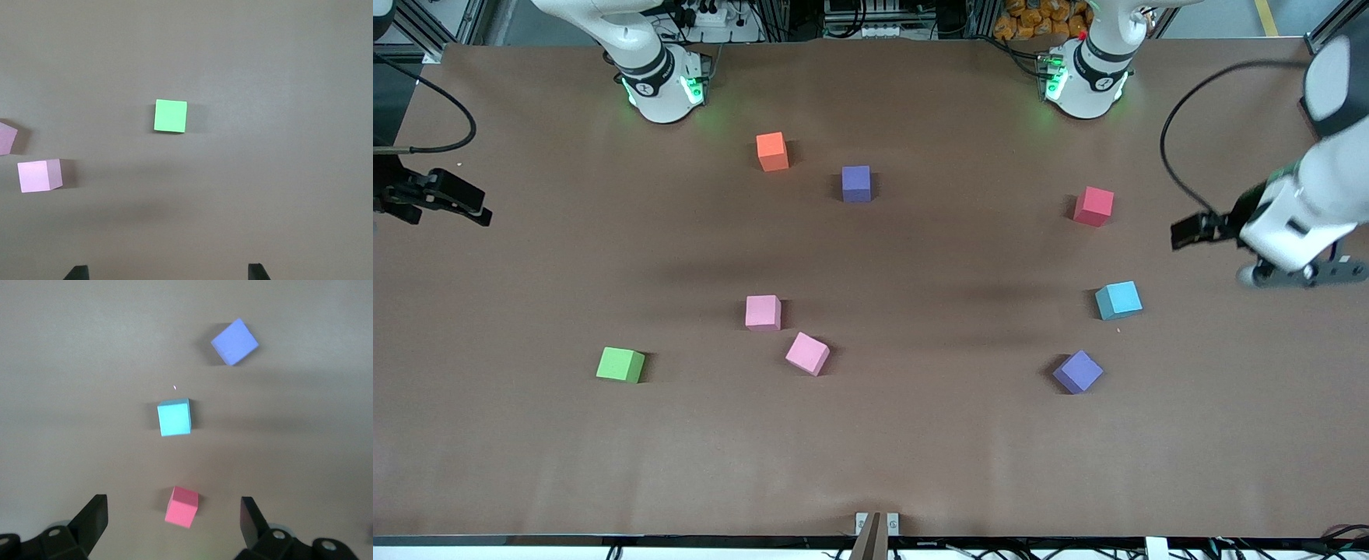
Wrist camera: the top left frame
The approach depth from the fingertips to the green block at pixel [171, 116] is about 39.0cm.
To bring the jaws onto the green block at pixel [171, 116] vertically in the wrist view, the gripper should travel 12.0cm up.
